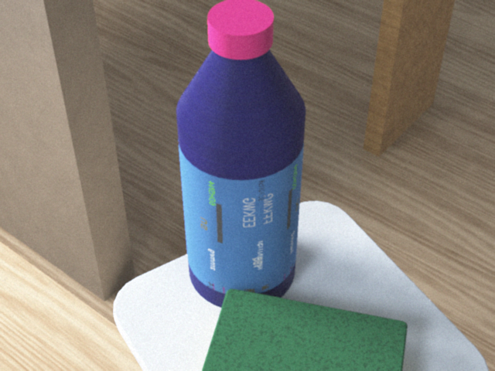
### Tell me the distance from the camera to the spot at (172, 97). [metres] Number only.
2.27

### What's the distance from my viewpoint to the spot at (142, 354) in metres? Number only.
0.45

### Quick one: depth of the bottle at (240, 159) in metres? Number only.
0.39

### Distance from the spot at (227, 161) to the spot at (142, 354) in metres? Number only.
0.13

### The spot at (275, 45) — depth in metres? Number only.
2.45

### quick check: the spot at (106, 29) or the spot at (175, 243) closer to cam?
spot at (175, 243)

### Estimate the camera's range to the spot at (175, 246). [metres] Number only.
1.88

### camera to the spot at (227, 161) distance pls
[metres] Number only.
0.39

